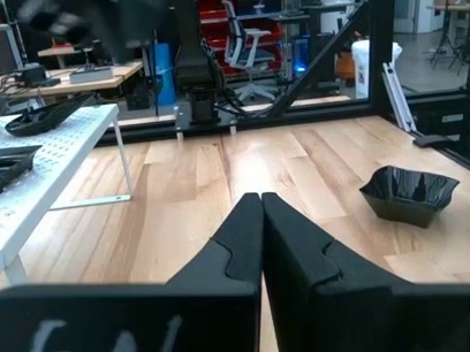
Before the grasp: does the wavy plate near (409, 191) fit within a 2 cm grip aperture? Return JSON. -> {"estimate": false}
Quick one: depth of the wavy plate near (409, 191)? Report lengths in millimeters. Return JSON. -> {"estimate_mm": 407}
